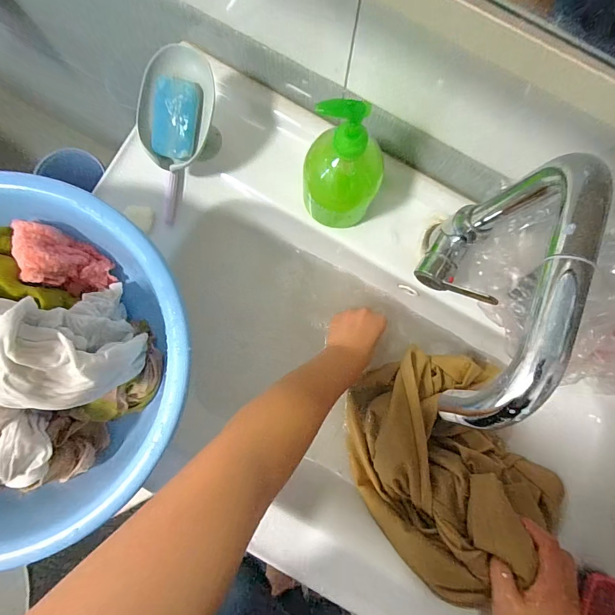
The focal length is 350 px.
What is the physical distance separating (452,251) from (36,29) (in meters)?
0.807

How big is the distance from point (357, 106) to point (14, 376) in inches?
13.25

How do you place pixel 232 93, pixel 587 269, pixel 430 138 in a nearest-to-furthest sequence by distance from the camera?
pixel 587 269 → pixel 430 138 → pixel 232 93

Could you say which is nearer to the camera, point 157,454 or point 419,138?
point 157,454

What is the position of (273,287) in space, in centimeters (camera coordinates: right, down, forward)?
(-4.7, -2.9, 48.8)

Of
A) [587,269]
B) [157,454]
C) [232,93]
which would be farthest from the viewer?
[232,93]

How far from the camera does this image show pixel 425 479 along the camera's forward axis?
412 millimetres

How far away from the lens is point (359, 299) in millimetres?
492

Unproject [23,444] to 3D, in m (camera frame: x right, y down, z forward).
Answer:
(-0.250, 0.121, 0.307)

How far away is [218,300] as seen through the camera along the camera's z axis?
1.560 feet

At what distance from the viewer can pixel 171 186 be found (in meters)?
0.415

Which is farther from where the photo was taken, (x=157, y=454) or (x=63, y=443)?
(x=63, y=443)

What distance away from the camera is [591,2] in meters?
0.442

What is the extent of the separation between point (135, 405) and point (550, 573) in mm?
450

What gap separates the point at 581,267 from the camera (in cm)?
18.1

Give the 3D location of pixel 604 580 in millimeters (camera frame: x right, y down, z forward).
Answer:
(319, 293, 373)

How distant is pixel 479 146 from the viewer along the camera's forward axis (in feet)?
1.114

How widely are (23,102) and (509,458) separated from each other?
1705 millimetres

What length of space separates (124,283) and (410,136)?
0.360m

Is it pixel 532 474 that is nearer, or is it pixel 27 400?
pixel 27 400

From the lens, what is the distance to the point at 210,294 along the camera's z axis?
0.471m

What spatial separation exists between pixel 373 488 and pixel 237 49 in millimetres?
552

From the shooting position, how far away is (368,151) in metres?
0.334
